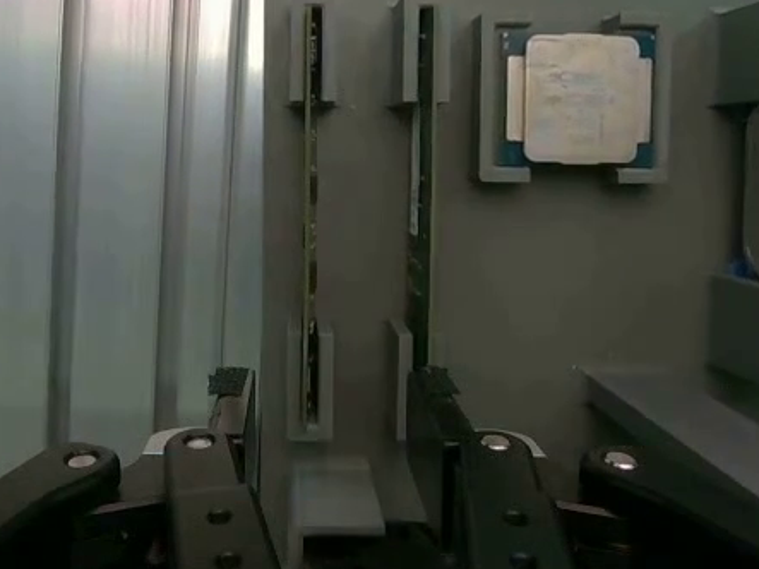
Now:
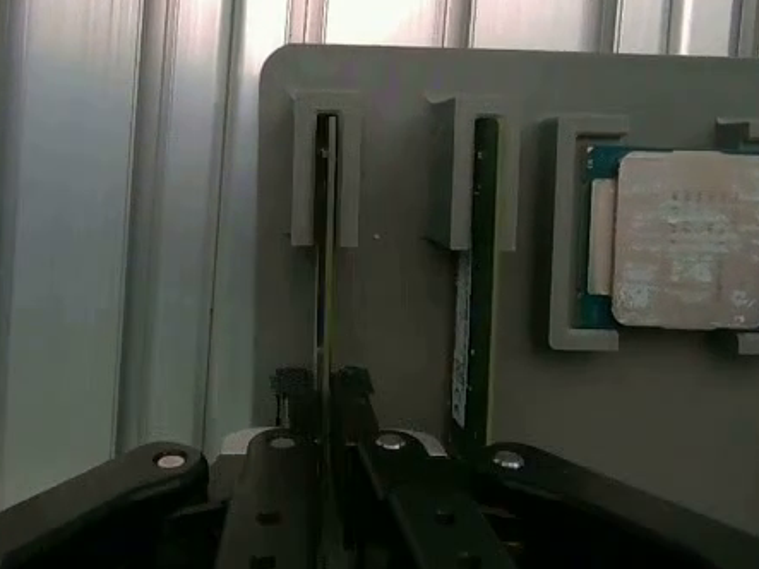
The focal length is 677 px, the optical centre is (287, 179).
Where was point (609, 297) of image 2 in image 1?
[522, 142]
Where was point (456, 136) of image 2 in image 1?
[405, 20]
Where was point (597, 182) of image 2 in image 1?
[511, 58]
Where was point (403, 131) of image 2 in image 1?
[371, 28]
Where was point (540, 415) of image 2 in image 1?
[477, 238]
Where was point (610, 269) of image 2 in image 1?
[522, 121]
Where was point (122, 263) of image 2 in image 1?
[163, 134]
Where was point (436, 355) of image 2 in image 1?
[398, 194]
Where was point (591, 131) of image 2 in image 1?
[506, 21]
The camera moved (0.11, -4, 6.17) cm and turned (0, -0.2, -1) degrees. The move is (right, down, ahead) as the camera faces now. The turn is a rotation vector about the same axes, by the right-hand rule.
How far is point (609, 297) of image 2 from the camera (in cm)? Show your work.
In image 1: (522, 142)
Lens distortion: small
With the camera's turn undone = (522, 142) rotated by (0, 0.2, 1) degrees = (525, 146)
Shift in y = 146 − 297 = -151 px
Pixels from centre = 146 − 179 = -33 px
Depth = (focal length × move down − pixels from centre × move ahead) ÷ shift = (677 × (-4) − (-33) × 6.17) ÷ (-151) = (-2708 − (-203.61)) ÷ (-151) = -2504.39 ÷ (-151) = 16.6 cm
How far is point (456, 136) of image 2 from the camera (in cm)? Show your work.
In image 1: (405, 20)
Lens distortion: small
With the camera's turn undone = (405, 20) rotated by (0, 0.2, 1) degrees = (410, 22)
Shift in y = 22 − 136 = -114 px
Pixels from centre = 22 − 179 = -157 px
Depth = (focal length × move down − pixels from centre × move ahead) ÷ shift = (677 × (-4) − (-157) × 6.17) ÷ (-114) = (-2708 − (-968.69)) ÷ (-114) = -1739.31 ÷ (-114) = 15.3 cm
